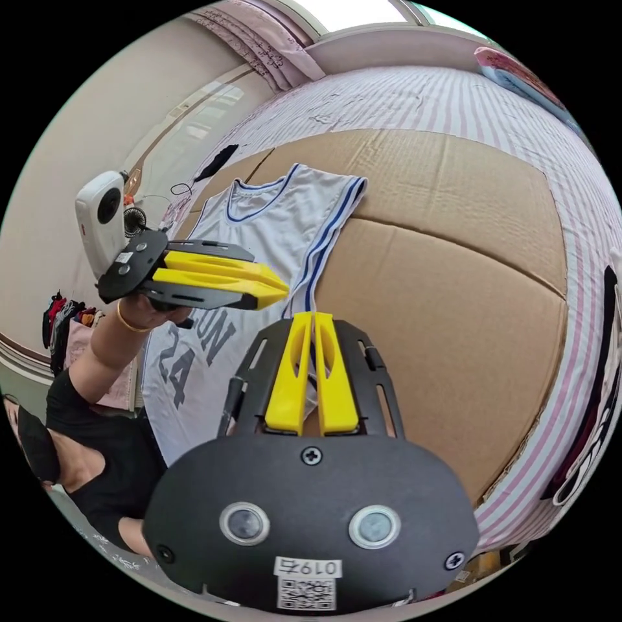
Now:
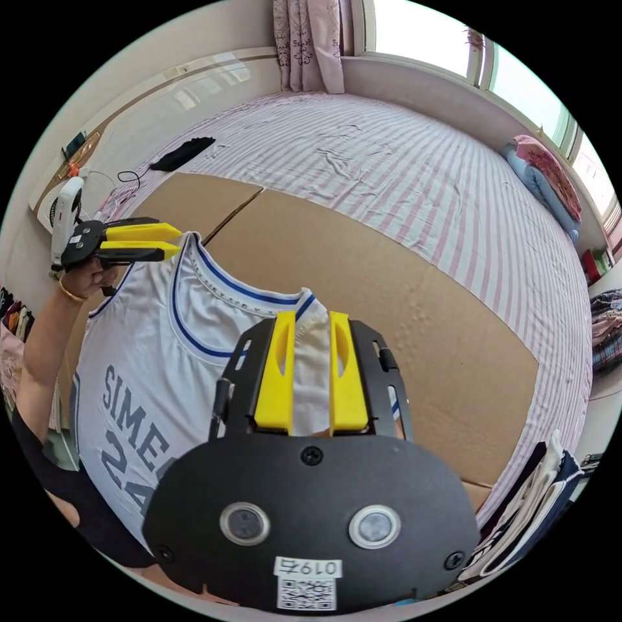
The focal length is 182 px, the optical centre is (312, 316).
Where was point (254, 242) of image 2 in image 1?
[272, 167]
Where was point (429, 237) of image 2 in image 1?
[389, 124]
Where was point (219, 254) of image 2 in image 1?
[254, 182]
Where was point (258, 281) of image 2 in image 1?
[275, 178]
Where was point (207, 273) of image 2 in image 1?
[248, 192]
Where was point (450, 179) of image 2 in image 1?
[412, 94]
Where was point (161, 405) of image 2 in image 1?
hidden
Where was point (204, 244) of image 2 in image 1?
[244, 184]
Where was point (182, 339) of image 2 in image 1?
[233, 224]
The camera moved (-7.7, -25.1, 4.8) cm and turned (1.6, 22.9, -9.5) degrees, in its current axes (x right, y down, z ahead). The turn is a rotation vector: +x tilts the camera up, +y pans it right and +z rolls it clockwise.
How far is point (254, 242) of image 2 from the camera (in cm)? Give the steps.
Match in image 1: (272, 167)
Lens distortion: too large to triangulate
Estimated depth ~ 24.7 cm
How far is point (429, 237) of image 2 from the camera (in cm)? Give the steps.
Match in image 1: (389, 124)
Lens distortion: too large to triangulate
Estimated depth ~ 26.3 cm
